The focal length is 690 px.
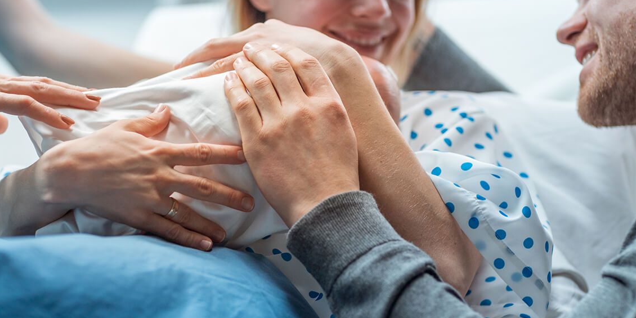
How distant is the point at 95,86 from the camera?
5.22 ft

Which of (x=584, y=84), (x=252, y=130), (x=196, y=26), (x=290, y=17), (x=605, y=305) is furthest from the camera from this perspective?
(x=196, y=26)

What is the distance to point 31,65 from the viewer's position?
1589 millimetres

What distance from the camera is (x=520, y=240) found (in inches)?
34.9

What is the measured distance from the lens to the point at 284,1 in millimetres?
1426

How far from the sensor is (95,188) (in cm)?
82

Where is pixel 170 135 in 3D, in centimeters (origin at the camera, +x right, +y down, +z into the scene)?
(-19, -3, 89)

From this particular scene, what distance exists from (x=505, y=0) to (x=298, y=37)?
136 cm

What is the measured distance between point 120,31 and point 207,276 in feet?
8.34

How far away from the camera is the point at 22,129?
90.8 inches

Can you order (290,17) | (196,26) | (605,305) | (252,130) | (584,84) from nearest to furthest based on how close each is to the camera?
(605,305)
(252,130)
(584,84)
(290,17)
(196,26)

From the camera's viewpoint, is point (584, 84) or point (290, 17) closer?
point (584, 84)

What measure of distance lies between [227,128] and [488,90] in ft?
3.46

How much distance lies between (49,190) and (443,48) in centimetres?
118

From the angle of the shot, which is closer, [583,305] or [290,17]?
[583,305]

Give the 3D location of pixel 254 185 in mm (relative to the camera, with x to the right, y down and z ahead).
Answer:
(-80, 33, 869)

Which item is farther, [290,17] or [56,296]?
[290,17]

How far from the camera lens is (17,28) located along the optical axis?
158 cm

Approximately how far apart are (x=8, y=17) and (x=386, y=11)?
0.87 metres

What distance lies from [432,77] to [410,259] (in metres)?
1.13

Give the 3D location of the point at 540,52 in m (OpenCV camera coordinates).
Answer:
(0.66, -0.32, 2.04)

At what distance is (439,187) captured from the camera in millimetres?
910

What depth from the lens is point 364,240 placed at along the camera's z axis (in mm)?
726
